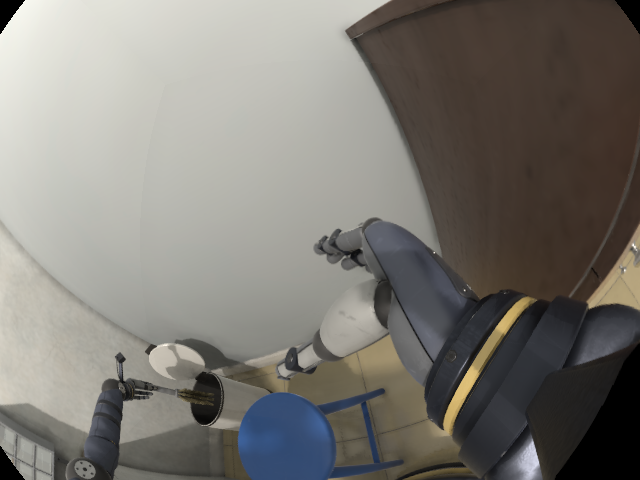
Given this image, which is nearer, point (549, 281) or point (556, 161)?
point (556, 161)

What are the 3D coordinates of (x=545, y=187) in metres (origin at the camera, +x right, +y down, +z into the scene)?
(0.193, -0.045, 0.124)

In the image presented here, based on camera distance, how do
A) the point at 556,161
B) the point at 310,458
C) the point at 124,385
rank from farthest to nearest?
1. the point at 124,385
2. the point at 310,458
3. the point at 556,161

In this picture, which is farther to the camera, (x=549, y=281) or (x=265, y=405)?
(x=265, y=405)

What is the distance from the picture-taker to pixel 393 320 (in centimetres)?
8.3

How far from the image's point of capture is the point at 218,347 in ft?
3.017

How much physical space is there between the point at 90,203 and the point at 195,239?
0.342 meters

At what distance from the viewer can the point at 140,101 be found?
0.291 meters

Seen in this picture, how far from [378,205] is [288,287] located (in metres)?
0.363

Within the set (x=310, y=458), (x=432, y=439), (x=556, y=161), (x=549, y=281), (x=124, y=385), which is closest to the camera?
(x=556, y=161)

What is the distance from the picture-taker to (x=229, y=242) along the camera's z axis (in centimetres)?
54.7

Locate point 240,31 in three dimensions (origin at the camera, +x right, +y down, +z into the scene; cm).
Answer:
(-13.6, -35.6, 25.9)

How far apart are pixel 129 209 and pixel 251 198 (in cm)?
33.1

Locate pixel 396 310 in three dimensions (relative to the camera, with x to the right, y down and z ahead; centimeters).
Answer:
(3.0, 2.8, 8.3)

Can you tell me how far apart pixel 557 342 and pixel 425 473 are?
0.731 m

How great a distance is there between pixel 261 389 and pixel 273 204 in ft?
3.005

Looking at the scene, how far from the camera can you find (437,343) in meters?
0.063

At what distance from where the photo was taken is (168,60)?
0.259m

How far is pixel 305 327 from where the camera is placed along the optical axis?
867mm

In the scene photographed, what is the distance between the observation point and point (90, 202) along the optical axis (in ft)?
1.267

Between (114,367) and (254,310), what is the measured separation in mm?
785

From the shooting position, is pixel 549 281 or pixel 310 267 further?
pixel 310 267

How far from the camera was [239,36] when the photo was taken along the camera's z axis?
26.5 cm
